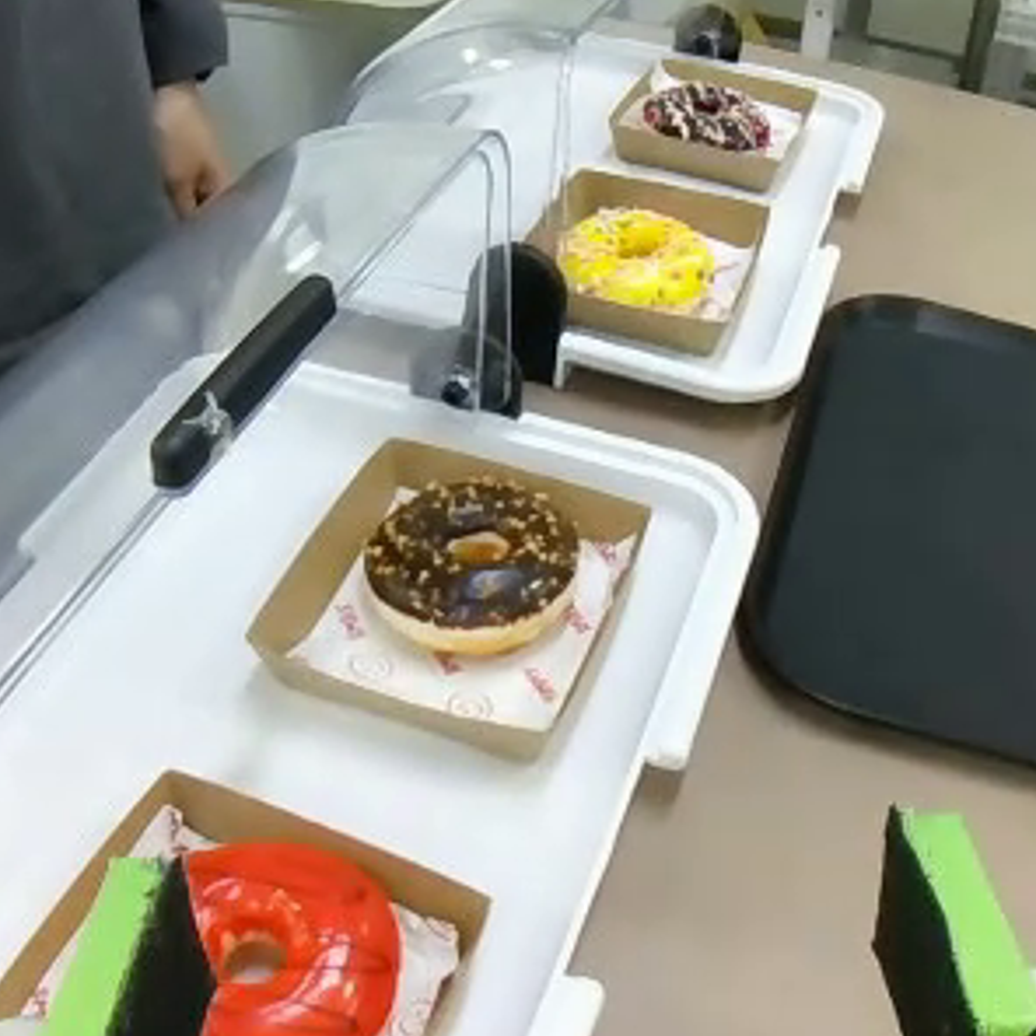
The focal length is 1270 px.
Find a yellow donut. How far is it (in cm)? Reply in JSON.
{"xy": [635, 257], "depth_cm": 74.2}
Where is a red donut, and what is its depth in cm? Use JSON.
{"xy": [295, 911], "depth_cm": 40.1}
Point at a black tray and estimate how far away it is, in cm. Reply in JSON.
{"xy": [1009, 568], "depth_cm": 58.9}
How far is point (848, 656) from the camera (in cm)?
54.6
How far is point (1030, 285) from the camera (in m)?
0.794
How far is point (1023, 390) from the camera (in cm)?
70.1
